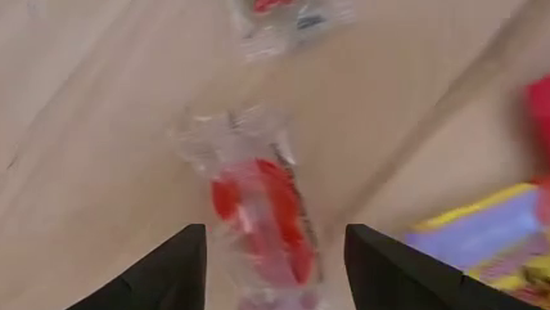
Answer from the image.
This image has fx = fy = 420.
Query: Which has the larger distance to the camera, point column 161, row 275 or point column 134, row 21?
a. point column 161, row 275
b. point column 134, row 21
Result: b
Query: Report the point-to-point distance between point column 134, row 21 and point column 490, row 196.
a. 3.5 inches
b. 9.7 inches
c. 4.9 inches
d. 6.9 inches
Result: c
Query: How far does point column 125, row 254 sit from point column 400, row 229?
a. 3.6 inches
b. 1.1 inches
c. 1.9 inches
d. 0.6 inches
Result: a
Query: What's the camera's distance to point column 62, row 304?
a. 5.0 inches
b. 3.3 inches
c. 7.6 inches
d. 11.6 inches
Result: a
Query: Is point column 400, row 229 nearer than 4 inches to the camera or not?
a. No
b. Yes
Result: a
